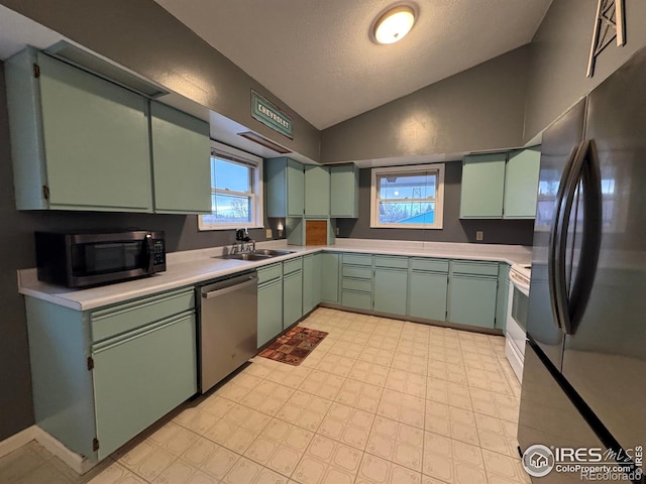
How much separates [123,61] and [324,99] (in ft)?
6.51

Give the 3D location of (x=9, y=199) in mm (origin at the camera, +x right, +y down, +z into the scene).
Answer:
(-1700, -233, 1424)

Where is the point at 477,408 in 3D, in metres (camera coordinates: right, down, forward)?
(1.08, 1.17, 1.83)

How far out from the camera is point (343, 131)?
11.7ft

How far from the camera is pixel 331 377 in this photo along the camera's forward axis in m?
2.17

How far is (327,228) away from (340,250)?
53cm

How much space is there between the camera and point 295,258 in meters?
3.03

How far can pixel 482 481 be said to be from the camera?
1.33 meters

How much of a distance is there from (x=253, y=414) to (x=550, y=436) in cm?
160

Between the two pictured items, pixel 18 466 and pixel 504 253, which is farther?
pixel 504 253

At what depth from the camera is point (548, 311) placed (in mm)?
1141

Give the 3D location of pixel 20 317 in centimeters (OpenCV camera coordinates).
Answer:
(-171, 43, 149)

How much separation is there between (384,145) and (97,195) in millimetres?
2931

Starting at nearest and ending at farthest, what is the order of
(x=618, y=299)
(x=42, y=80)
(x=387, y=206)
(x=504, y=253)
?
(x=618, y=299), (x=42, y=80), (x=504, y=253), (x=387, y=206)

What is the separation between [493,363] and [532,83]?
2691mm

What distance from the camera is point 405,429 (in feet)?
5.43

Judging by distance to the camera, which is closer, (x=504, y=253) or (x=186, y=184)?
(x=186, y=184)

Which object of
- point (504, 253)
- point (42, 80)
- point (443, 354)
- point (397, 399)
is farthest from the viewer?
point (504, 253)

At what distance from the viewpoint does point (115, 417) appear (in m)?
1.37

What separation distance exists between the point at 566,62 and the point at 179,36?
2706 millimetres

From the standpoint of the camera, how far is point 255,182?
134 inches

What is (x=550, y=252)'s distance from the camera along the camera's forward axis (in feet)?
3.33

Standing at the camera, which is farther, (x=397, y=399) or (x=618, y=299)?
(x=397, y=399)
